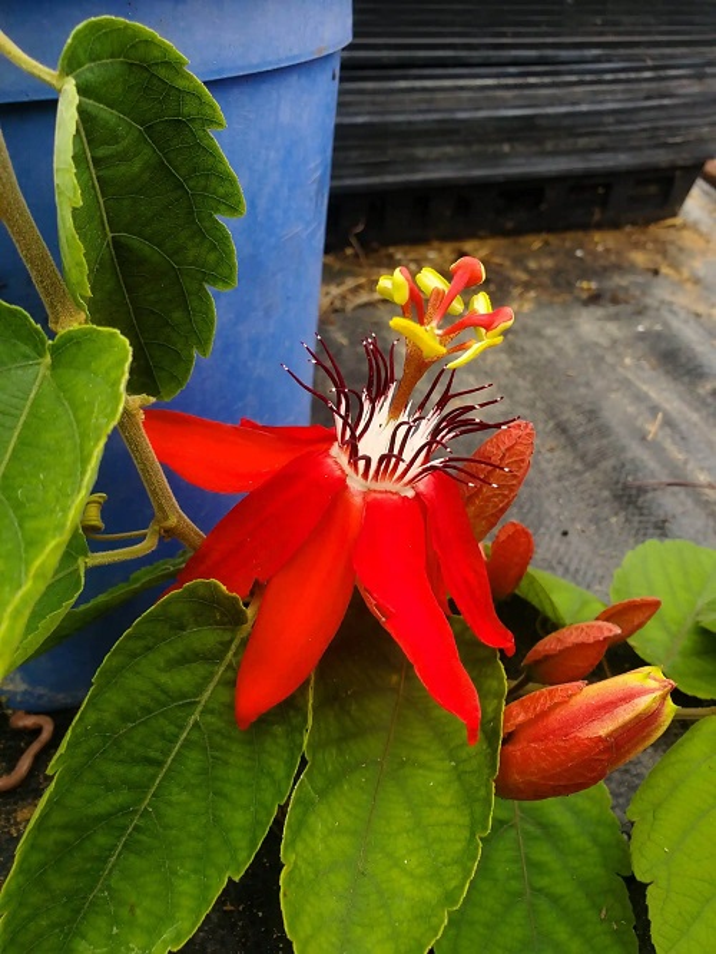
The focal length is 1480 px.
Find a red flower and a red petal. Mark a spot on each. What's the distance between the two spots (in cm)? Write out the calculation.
Red flower: pixel (342, 532), depth ~ 29.7 cm
Red petal: pixel (411, 600), depth ~ 28.3 cm
Offset in the image plane ~ 1.8 cm
Depth offset = 29.7 - 28.3 = 1.4 cm
Straight-line distance = sqrt(offset in the image plane**2 + depth offset**2) = sqrt(1.8**2 + 1.4**2) = 2.3 cm
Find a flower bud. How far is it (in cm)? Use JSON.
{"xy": [580, 732], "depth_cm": 29.6}
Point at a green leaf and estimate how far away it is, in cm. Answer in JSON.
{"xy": [145, 198], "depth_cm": 28.3}
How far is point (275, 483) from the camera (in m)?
0.30
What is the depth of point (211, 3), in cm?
30.8
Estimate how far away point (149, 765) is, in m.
0.29
